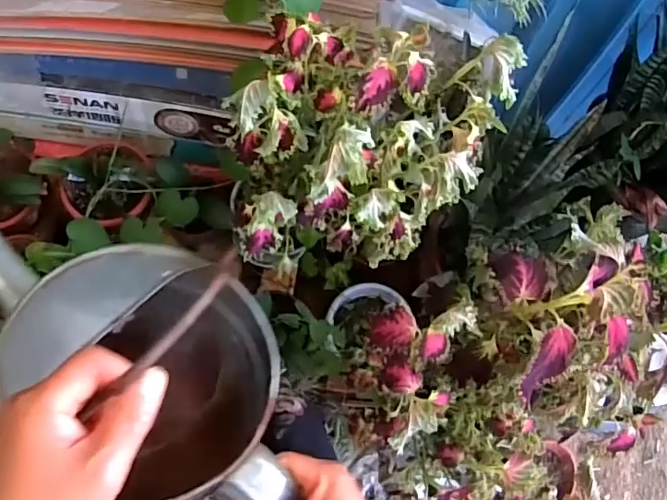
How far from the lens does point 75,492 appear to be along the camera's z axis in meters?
0.228

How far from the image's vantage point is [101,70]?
42.45 inches

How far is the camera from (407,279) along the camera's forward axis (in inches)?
60.43

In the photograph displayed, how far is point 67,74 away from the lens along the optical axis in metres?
1.077

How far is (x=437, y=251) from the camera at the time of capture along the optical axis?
142.7 cm

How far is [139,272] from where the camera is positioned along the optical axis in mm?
428

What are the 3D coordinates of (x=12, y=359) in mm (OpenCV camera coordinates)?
(-235, 83, 367)

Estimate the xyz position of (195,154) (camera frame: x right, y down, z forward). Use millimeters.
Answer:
(-329, -233, 1337)

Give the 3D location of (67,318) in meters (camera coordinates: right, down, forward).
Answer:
(-0.198, 0.052, 0.390)

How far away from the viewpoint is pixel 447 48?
1522 millimetres

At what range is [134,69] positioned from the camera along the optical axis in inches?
42.87

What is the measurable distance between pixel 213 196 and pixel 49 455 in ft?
3.484

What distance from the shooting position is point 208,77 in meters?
1.139
